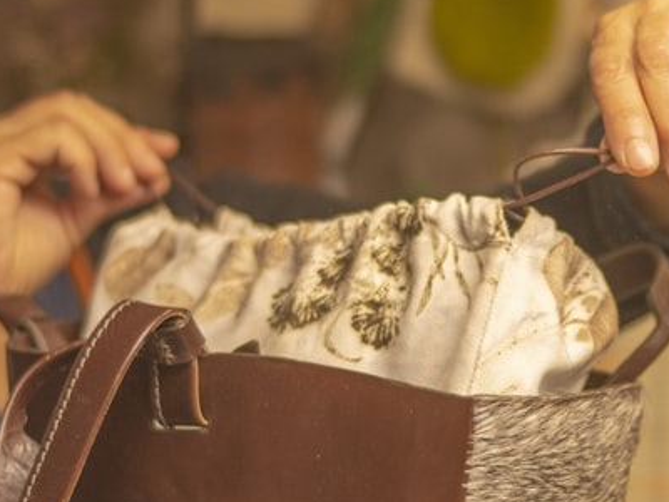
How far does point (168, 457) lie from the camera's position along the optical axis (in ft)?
2.11

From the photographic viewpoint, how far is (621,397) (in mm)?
646

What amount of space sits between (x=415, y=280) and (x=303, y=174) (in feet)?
3.57

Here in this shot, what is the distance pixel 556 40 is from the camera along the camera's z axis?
1.60 meters

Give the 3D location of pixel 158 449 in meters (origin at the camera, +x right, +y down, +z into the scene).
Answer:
(-0.07, 0.08, 0.65)

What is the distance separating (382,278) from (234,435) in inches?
3.7

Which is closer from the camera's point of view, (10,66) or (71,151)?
(71,151)

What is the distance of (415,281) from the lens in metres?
0.68

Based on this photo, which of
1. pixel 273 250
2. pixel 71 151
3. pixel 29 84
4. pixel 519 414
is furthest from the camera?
pixel 29 84

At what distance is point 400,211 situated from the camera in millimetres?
703

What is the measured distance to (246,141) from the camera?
1765mm

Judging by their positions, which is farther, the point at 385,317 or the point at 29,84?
the point at 29,84

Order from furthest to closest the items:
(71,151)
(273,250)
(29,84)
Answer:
(29,84)
(71,151)
(273,250)

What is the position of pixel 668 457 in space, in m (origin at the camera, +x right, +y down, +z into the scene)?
(0.33, 0.20, 1.61)

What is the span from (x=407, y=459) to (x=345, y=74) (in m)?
1.16

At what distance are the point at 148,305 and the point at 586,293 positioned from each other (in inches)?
6.8

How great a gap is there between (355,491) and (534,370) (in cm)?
8

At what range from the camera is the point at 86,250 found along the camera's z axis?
3.44ft

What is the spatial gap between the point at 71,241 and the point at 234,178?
8.1 inches

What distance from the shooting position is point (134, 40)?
6.03ft

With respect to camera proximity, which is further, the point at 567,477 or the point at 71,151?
the point at 71,151

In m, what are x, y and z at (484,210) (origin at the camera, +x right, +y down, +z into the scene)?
(0.06, -0.02, 0.68)

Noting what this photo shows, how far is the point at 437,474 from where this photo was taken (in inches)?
24.4
